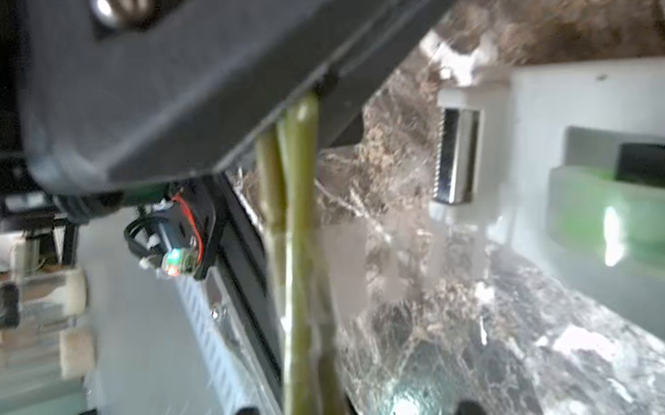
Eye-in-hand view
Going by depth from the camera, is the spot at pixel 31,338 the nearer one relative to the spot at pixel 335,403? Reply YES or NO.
NO
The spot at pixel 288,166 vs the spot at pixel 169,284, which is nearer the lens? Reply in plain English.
Out of the spot at pixel 288,166 and the spot at pixel 169,284, closest to the camera is the spot at pixel 288,166.
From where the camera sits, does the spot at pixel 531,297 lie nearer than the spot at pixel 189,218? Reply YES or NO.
YES
